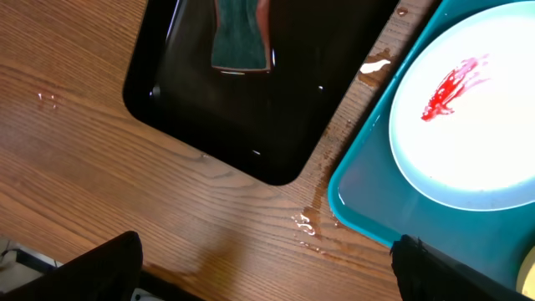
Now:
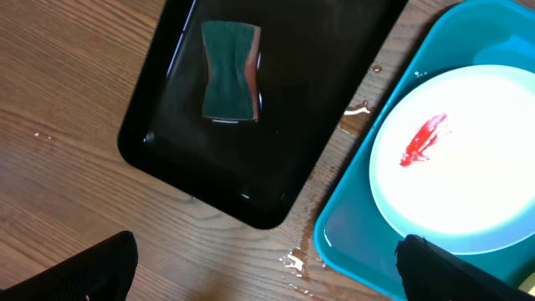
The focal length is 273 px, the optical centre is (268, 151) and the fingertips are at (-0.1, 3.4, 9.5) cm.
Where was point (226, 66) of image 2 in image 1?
[237, 9]
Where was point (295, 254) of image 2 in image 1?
[307, 212]
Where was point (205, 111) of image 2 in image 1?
[214, 61]
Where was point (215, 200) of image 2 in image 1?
[226, 156]
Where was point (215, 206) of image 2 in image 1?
[226, 162]
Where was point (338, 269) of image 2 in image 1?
[352, 227]
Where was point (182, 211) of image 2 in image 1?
[192, 170]
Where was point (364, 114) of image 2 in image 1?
[385, 65]
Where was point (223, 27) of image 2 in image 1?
out of view
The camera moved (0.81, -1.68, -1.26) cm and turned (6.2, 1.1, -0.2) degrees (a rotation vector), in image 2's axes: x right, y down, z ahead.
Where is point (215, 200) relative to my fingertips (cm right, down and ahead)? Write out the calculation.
Same point in image 1: (226, 156)
Lens distortion: small
With the camera's turn undone = (226, 156) rotated by (-6.2, -1.1, 0.2) degrees = (220, 186)
Parallax in y = 186 − 200 = -14 px
Pixels from centre = 186 − 151 = 35 px
Depth = (focal length × move down − pixels from centre × move ahead) / parallax = (273 × (-1.68) − 35 × (-1.26)) / (-14) = (-458.64 − (-44.1)) / (-14) = -414.54 / (-14) = 29.6 cm
Right of the camera = (x − centre x) × depth / focal length = (215 − 268) × 29.6 / 273 = -5.7 cm
Down from the camera = (y − centre y) × depth / focal length = (200 − 151) × 29.6 / 273 = 5.3 cm
From the fingertips = (right, down, depth) − fingertips = (-5.7, 5.3, 29.6) − (-0.1, 3.4, 9.5) = (-5.6, 1.9, 20.1) cm
Would closing now pinch that exact spot? no
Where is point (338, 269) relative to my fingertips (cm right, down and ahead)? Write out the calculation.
Same point in image 1: (352, 227)
Lens distortion: small
With the camera's turn undone = (352, 227) rotated by (-6.2, -1.1, 0.2) degrees = (349, 260)
Parallax in x = 349 − 338 = 11 px
Pixels from centre = 349 − 268 = 81 px
Depth = (focal length × move right − pixels from centre × move ahead) / parallax = (273 × 0.81 − 81 × (-1.26)) / 11 = (221.13 − (-102.06)) / 11 = 323.19 / 11 = 29.4 cm
Right of the camera ≈ 7.7 cm
Down from the camera ≈ 12.9 cm
From the fingertips = (right, down, depth) − fingertips = (7.7, 12.9, 29.4) − (-0.1, 3.4, 9.5) = (7.8, 9.5, 19.9) cm
Would closing now pinch that exact spot? no
